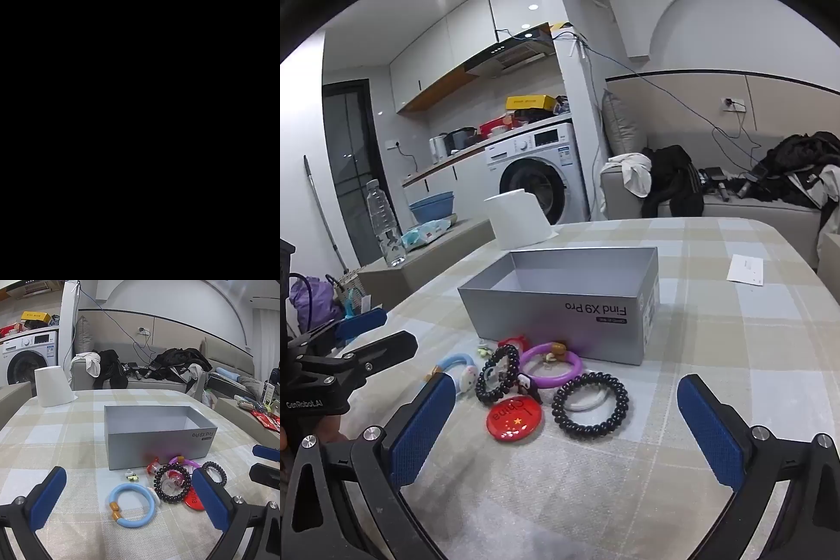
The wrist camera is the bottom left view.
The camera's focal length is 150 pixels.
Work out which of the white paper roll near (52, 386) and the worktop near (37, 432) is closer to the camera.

The worktop.

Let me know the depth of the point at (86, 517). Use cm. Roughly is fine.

13 cm.

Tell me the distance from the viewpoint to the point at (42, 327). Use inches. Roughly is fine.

37 in.

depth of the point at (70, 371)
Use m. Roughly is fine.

1.08 m.

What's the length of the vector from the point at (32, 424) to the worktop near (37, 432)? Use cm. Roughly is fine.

5 cm.

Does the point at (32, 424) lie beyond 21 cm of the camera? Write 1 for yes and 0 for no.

1

